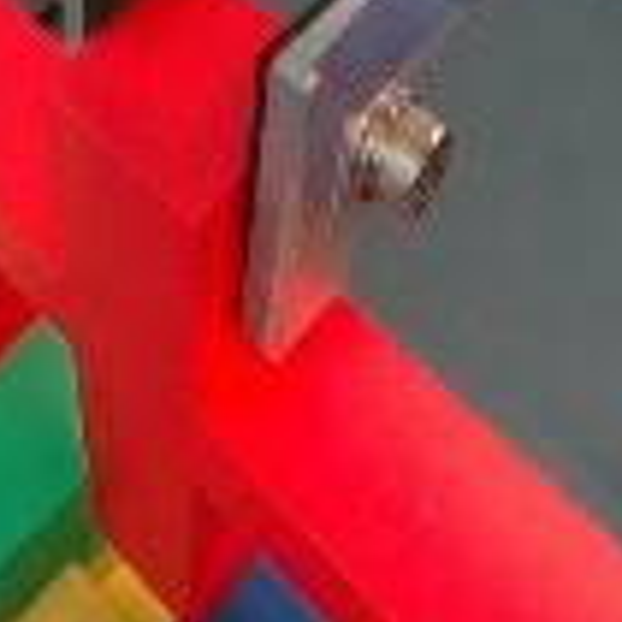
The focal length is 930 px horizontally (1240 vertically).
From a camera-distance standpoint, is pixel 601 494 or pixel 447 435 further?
pixel 601 494

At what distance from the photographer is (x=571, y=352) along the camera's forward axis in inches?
14.48

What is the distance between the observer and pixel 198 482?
0.163 m

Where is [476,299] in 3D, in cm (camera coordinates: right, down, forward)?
(6.1, -0.3, 37.1)

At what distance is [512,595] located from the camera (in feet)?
0.481

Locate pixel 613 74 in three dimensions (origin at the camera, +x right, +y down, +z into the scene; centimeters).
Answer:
(13.1, -7.8, 44.7)

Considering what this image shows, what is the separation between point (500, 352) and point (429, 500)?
215 mm

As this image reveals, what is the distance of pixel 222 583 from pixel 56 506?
4.2cm

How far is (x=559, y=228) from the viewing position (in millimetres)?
397

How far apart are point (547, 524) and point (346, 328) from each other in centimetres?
4.0

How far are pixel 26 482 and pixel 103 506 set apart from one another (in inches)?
0.92

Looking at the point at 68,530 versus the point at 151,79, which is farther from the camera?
the point at 68,530

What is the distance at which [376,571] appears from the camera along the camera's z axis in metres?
0.145

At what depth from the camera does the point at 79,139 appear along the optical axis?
137 millimetres

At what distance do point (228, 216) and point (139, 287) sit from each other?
2.0 cm

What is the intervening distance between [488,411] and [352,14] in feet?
0.778

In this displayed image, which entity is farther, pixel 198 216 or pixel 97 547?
pixel 97 547

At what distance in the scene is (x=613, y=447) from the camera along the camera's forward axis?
0.351 meters

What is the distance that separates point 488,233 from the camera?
38.9 cm

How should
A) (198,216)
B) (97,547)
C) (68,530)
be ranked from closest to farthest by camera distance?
(198,216)
(68,530)
(97,547)

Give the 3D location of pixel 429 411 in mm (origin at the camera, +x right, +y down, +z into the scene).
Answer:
(19, 13, 160)

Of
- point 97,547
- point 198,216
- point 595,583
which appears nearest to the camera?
point 198,216

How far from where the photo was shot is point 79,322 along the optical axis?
6.50 inches
